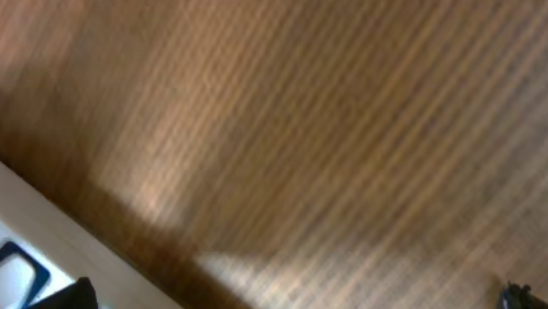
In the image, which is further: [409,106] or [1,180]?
[1,180]

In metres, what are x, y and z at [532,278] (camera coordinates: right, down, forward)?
(0.061, 0.029, 0.094)

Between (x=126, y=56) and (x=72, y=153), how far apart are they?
33 mm

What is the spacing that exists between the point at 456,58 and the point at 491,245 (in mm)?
45

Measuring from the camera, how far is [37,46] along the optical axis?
119 mm

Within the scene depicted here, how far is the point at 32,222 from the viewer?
0.111 meters

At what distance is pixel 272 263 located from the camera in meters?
0.110

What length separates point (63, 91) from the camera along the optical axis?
0.390ft

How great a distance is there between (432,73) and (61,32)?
0.325 feet

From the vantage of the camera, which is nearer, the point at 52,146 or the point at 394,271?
the point at 394,271

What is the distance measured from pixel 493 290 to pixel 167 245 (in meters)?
0.085

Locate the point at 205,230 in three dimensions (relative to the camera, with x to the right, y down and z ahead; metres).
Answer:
(-0.018, 0.021, 0.113)

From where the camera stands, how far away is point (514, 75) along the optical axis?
3.50 inches

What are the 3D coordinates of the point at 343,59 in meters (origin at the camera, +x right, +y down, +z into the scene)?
(0.017, -0.023, 0.098)

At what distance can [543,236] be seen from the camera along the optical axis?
92mm

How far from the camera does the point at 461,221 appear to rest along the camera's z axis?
9.6cm

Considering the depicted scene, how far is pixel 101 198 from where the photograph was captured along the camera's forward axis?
12.0 cm

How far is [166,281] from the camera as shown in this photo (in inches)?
4.68

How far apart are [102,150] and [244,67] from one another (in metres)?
0.047

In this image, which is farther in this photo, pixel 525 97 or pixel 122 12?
pixel 122 12

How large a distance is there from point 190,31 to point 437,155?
69mm
